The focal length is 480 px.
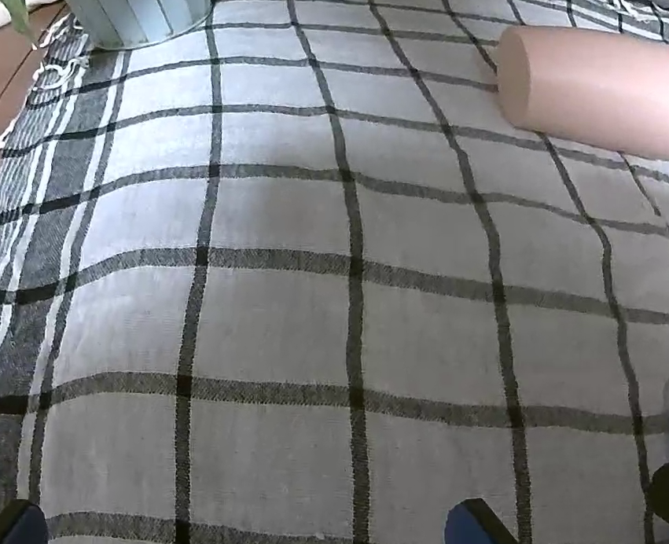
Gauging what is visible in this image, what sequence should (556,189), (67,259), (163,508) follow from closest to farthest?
(163,508) → (67,259) → (556,189)

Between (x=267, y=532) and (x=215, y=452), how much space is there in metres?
0.033

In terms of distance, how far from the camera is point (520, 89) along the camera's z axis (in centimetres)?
23.1

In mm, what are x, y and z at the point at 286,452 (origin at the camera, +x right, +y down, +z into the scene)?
(-15, 60, 152)

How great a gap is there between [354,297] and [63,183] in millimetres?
158

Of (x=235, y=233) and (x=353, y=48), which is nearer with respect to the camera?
(x=235, y=233)

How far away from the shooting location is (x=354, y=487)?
147 millimetres

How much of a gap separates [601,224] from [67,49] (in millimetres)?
369

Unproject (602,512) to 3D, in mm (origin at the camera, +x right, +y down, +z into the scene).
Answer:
(105, 81, 145)

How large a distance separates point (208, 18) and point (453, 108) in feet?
0.625

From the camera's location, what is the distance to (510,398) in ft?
0.550

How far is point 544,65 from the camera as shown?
0.213m

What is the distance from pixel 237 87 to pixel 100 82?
0.315ft

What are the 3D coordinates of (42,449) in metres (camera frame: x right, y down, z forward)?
(-0.106, 0.063, 0.145)

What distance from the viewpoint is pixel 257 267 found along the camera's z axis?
18.9cm

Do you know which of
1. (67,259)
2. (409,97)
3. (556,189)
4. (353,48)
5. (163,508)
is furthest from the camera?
(353,48)

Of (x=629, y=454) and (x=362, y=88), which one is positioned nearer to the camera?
(x=629, y=454)

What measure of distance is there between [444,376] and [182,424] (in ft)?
0.313

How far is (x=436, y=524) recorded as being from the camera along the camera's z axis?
14.2cm

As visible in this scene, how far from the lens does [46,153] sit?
22.9cm

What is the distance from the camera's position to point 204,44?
0.292 meters

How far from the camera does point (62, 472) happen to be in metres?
0.141

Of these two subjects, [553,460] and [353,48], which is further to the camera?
[353,48]
